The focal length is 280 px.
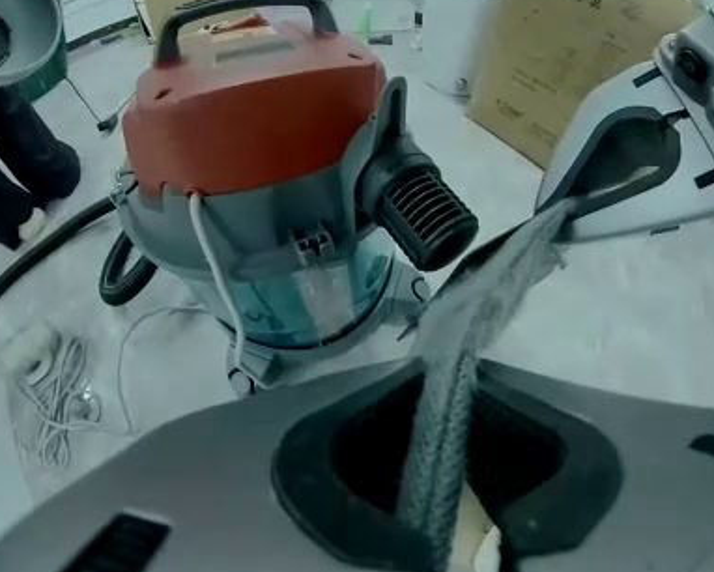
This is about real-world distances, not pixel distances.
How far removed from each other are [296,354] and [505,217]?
23.03 inches

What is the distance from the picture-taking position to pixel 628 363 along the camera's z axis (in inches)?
17.39

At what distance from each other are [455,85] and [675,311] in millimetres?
1122

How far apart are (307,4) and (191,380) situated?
0.56 meters

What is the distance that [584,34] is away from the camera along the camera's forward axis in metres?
0.36

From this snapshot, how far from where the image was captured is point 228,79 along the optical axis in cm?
12.8

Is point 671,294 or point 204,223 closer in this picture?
point 204,223

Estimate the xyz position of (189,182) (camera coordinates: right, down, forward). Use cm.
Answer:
(-10.2, -5.6, 15.8)

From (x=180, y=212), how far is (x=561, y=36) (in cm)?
87.6

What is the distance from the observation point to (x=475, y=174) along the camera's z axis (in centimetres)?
72.4

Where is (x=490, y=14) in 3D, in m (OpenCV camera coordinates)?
(0.394, -0.898, 0.592)

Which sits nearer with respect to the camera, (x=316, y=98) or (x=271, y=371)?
(x=316, y=98)

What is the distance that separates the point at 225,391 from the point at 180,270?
34.4 centimetres

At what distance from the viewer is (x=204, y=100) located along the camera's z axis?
124mm

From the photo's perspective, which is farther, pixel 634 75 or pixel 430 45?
pixel 430 45

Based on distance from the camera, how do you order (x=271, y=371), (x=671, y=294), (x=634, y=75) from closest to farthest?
(x=634, y=75) < (x=271, y=371) < (x=671, y=294)

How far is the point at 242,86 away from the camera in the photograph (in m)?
0.12

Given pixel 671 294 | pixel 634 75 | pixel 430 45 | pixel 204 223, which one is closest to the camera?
pixel 634 75

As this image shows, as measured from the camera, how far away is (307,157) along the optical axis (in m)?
0.17

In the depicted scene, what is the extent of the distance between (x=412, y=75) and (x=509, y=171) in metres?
0.71

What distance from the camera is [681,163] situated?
0.212 feet

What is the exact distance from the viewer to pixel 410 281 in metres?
0.46

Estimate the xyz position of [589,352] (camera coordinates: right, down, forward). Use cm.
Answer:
(46.6, 16.5, 46.9)
